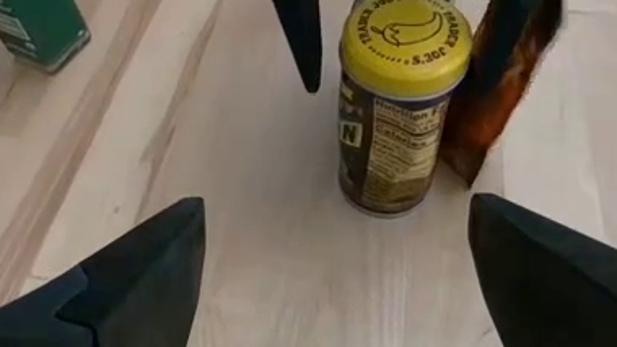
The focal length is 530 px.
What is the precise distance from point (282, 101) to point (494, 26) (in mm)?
152

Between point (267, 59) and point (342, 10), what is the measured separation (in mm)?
67

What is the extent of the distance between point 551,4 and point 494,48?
0.03 metres

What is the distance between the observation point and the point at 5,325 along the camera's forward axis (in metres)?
0.06

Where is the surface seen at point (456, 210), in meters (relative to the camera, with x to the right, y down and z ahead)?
(0.075, 0.019, 0.275)

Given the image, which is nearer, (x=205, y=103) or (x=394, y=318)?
(x=394, y=318)

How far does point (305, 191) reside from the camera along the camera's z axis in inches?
11.17

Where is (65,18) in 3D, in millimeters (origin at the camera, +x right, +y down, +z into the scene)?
(-155, -99, 321)

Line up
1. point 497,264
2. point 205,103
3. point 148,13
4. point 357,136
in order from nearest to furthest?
point 497,264 → point 357,136 → point 205,103 → point 148,13

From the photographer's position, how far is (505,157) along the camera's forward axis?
0.955 ft

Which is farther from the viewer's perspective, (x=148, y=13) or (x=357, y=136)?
(x=148, y=13)

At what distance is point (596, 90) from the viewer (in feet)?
1.02

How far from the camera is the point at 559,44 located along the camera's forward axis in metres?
0.33

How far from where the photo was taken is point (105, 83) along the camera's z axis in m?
0.33

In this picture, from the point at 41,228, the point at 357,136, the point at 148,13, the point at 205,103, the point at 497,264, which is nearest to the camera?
the point at 497,264

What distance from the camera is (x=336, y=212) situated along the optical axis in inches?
10.88

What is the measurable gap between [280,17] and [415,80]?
0.06 m

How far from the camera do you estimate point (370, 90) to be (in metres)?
0.20

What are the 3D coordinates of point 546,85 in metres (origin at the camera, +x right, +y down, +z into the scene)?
(0.141, -0.053, 0.316)

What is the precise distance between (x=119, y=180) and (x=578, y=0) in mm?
319

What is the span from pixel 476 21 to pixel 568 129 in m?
0.10

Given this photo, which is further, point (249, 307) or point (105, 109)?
point (105, 109)

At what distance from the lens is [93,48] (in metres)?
0.35
